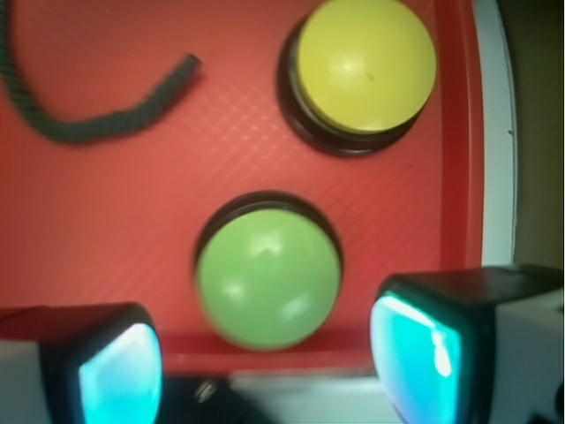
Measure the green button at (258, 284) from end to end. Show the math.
Physical size ≈ 7.3 cm
Endpoints: (204, 310), (334, 248)
Apparent size = √((334 - 204)² + (310 - 248)²) = 144 px
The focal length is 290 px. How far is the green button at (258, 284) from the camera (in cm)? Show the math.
Depth = focal length × physical size / apparent size = 290 × 7.3 / 144 = 14.7 cm
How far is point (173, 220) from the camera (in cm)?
17.6
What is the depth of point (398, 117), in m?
0.141
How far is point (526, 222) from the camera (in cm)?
17.9
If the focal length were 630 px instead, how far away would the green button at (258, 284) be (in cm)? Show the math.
Depth = focal length × physical size / apparent size = 630 × 7.3 / 144 = 31.9 cm
